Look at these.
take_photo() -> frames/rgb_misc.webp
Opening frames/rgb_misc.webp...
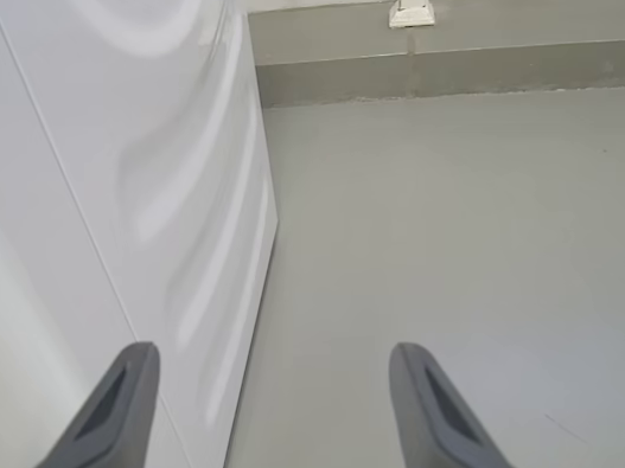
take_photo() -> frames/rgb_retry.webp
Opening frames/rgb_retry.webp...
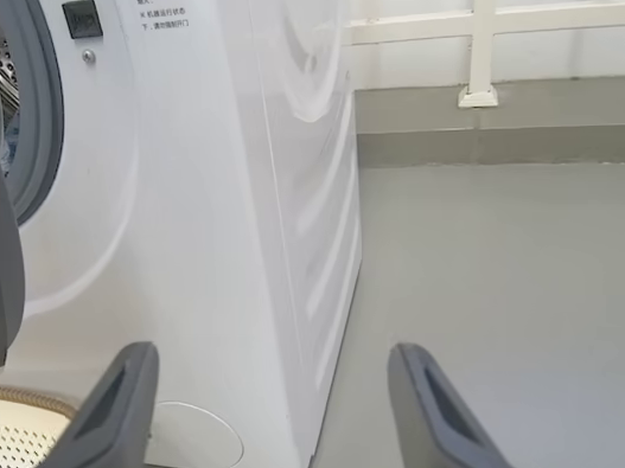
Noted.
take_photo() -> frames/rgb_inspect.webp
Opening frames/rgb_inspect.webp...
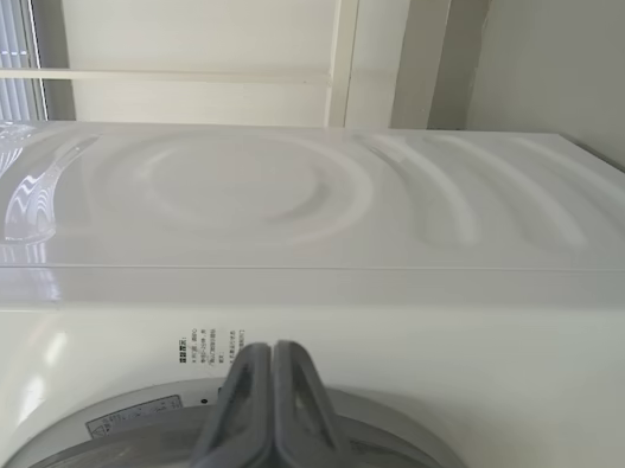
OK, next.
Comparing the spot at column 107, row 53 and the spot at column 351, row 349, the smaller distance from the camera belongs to the spot at column 351, row 349.
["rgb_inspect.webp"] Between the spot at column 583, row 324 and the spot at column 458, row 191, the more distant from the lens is the spot at column 458, row 191.
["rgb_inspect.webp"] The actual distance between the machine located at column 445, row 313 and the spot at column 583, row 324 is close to 101 mm.
